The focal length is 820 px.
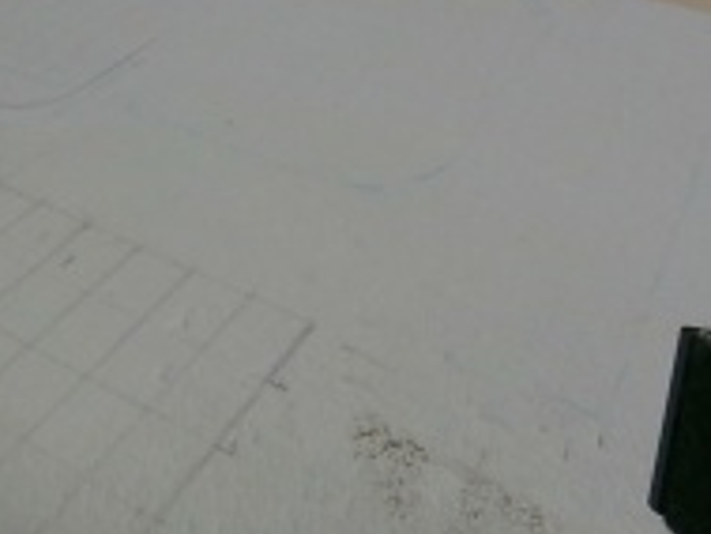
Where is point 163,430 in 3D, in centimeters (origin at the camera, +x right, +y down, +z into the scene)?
(-4.6, 3.9, 18.9)

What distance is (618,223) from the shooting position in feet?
0.886

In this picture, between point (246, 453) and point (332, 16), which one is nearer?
point (246, 453)

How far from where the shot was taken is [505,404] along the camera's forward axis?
0.686 feet

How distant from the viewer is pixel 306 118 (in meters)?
0.299

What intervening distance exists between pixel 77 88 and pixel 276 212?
0.103 metres

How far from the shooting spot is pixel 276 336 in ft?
0.712

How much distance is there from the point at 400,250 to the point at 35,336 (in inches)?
4.27

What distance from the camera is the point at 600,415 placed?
21.0 centimetres

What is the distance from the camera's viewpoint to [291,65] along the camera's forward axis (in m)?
0.326

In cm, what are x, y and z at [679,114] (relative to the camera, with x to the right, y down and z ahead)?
(11.5, -5.4, 32.4)

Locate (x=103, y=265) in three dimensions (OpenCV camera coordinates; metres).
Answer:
(-0.073, -0.001, 0.230)

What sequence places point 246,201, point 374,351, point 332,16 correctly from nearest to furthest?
point 374,351 < point 246,201 < point 332,16

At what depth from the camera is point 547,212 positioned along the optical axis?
27.1cm

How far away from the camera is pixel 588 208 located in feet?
0.903

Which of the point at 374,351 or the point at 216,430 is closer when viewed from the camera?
the point at 216,430

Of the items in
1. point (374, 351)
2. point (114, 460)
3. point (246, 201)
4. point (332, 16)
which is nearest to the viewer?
point (114, 460)

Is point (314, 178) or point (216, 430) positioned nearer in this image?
point (216, 430)

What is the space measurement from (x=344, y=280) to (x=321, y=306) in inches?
0.51

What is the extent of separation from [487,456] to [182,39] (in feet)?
0.725

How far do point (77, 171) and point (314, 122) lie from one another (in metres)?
0.086

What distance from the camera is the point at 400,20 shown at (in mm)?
362

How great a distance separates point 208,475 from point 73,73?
0.192 m
